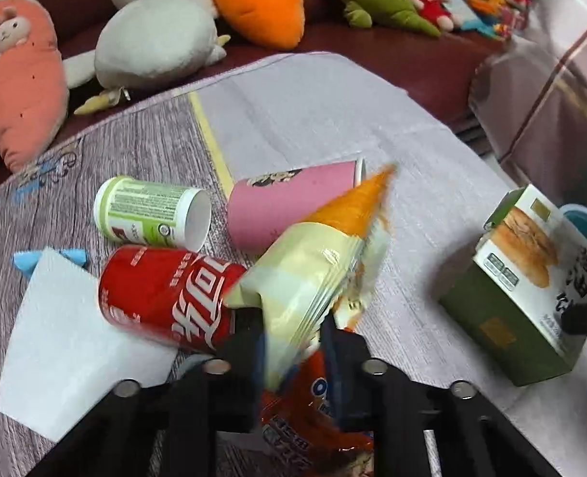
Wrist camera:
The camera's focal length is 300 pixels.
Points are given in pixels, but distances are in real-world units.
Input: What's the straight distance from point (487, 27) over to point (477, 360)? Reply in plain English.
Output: approx 137.2 centimetres
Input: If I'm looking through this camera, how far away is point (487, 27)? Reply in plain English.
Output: Somewhere near 81.2 centimetres.
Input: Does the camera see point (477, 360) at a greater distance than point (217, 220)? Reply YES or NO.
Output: NO
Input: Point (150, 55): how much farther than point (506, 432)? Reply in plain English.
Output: Roughly 33.7 centimetres farther from the camera.
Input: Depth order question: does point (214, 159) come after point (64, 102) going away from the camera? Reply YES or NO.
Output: NO
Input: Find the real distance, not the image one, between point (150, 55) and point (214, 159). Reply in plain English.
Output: I'd say 29.8 centimetres.
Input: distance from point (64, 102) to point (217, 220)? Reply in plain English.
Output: My estimate is 63.5 centimetres.
